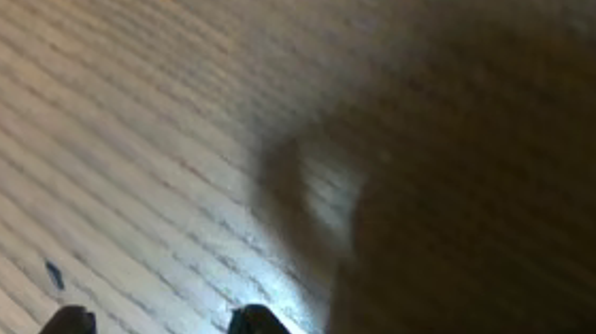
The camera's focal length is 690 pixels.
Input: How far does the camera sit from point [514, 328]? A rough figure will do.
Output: about 13 centimeters
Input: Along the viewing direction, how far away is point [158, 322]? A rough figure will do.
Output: about 14 centimeters
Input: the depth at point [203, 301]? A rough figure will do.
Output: about 14 centimeters
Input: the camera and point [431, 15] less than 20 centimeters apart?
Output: yes
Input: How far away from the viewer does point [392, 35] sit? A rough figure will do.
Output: about 13 centimeters
